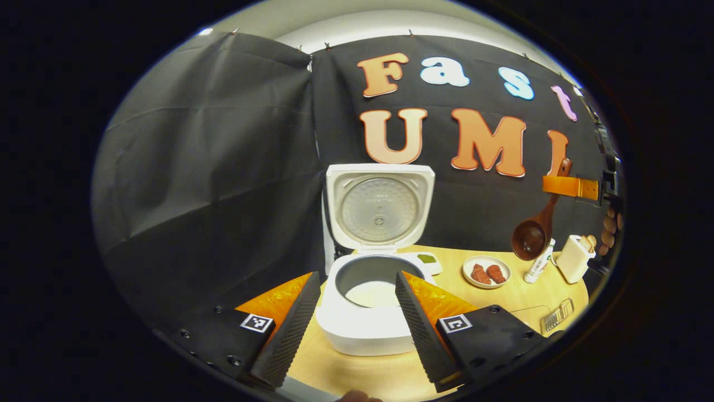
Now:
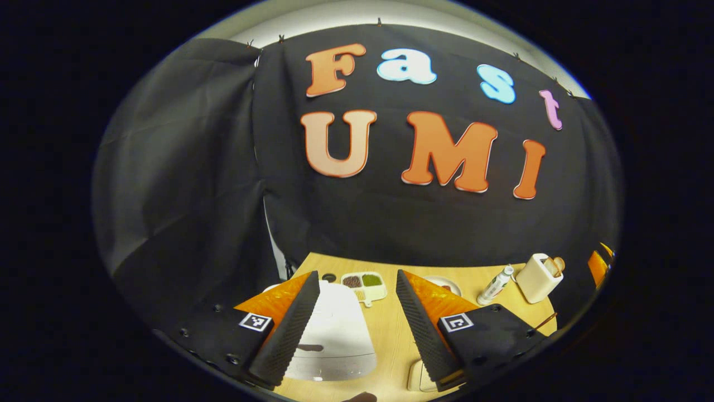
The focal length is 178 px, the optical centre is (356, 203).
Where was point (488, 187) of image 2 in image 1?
[525, 172]
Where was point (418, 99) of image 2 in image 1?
[457, 99]
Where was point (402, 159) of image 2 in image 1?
[451, 148]
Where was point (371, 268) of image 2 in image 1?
[424, 249]
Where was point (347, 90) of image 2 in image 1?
[398, 92]
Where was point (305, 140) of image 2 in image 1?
[364, 134]
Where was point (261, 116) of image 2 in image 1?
[322, 114]
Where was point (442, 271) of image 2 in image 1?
[488, 251]
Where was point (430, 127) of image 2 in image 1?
[471, 121]
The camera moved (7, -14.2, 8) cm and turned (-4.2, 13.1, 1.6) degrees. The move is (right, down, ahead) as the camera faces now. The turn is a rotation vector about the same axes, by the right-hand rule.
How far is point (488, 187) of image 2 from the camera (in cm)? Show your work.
Same point in image 1: (525, 172)
Lens distortion: too large to triangulate
Depth by eye ≈ 56.1 cm
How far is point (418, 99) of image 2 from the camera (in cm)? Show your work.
Same point in image 1: (457, 99)
Lens distortion: too large to triangulate
Depth by eye ≈ 52.1 cm
